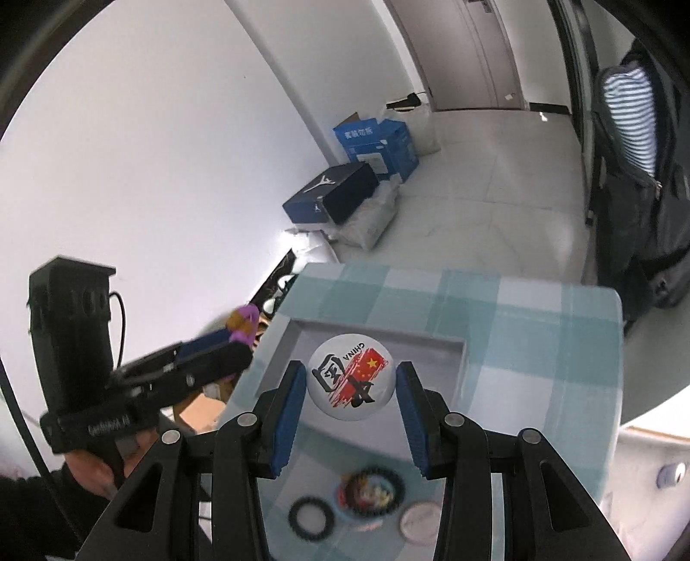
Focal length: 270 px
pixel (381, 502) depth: 18 centimeters.
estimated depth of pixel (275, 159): 100 centimeters.
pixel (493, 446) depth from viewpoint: 6 centimeters.
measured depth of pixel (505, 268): 75 centimeters.
